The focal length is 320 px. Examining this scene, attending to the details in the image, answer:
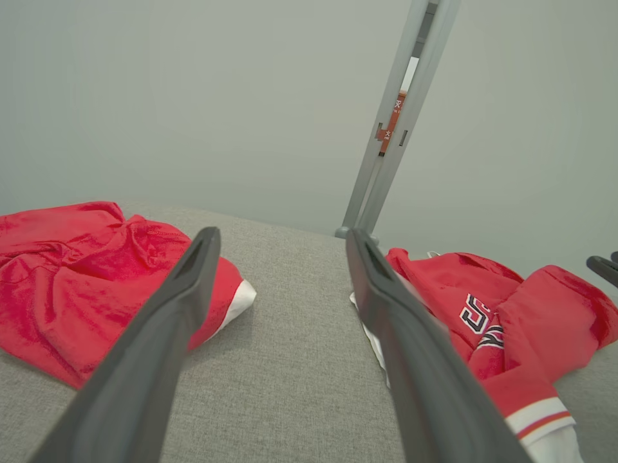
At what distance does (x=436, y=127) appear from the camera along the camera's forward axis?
687mm

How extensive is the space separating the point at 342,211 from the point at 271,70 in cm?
35.9

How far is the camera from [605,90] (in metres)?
0.664

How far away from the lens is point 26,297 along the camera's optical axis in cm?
21.2

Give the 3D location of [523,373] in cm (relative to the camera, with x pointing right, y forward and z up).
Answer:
(14.5, 22.8, -9.6)

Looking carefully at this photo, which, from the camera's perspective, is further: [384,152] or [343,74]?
[384,152]

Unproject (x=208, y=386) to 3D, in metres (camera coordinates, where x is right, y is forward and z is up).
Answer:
(-0.071, 0.218, -0.110)

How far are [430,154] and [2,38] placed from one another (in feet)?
3.114

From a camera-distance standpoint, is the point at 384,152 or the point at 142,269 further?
the point at 384,152

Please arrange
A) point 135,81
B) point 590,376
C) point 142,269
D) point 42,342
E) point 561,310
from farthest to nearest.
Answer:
1. point 135,81
2. point 561,310
3. point 590,376
4. point 142,269
5. point 42,342

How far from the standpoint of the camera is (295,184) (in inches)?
29.36

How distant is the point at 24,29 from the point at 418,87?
82.0 centimetres

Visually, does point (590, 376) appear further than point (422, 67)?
No

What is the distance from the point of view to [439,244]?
0.821m

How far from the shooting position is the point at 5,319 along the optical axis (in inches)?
7.64

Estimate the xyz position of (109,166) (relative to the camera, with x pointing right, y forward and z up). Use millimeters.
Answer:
(-478, 701, 158)

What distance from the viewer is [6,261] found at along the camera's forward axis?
234 millimetres

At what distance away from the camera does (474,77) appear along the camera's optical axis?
2.112 ft

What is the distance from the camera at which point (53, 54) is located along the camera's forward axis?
0.578m

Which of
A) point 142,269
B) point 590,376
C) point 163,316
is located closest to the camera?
point 163,316

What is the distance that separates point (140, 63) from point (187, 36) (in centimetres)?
11.5

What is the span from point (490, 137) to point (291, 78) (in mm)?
441

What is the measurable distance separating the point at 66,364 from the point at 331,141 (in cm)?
62.4
